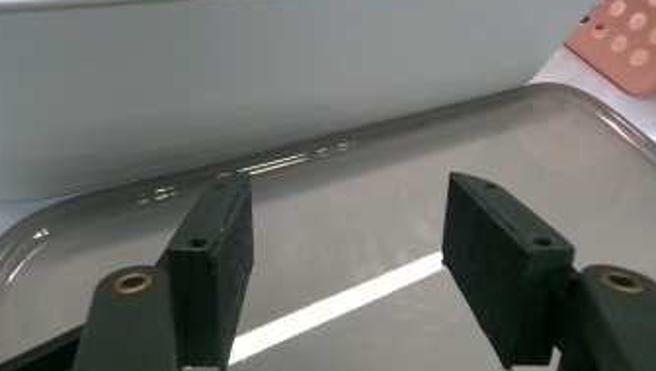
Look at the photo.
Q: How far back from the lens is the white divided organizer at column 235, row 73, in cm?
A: It's roughly 13.3 centimetres from the lens.
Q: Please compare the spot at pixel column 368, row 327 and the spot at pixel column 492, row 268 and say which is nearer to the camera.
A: The spot at pixel column 492, row 268 is closest.
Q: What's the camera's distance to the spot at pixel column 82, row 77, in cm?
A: Roughly 10.9 centimetres from the viewpoint.
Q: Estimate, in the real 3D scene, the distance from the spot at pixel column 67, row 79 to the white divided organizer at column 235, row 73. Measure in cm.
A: ~4.7 centimetres
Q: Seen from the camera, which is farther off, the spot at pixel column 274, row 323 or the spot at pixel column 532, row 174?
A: The spot at pixel column 532, row 174, by depth.
